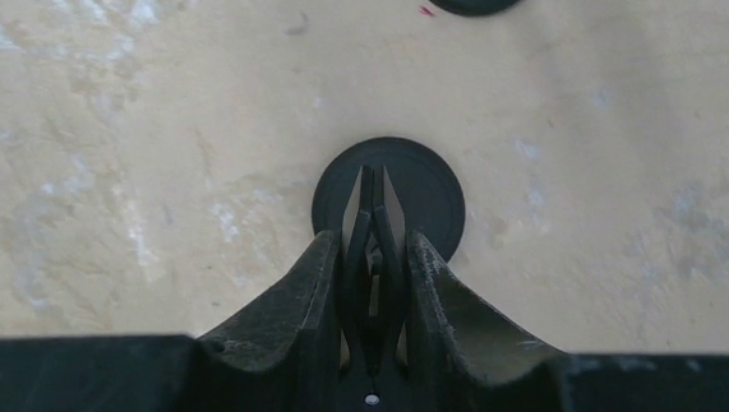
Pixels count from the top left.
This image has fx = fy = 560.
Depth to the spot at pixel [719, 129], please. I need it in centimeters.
Its depth is about 42.9 cm.
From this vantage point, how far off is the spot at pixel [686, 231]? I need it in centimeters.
43.7 cm, roughly.
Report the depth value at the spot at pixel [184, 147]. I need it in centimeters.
Approximately 40.1 cm.
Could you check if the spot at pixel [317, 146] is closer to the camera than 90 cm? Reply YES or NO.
YES
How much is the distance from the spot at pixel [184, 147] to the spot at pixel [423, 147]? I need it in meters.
approx 0.174 m
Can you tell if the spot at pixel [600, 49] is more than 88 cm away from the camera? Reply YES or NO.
NO
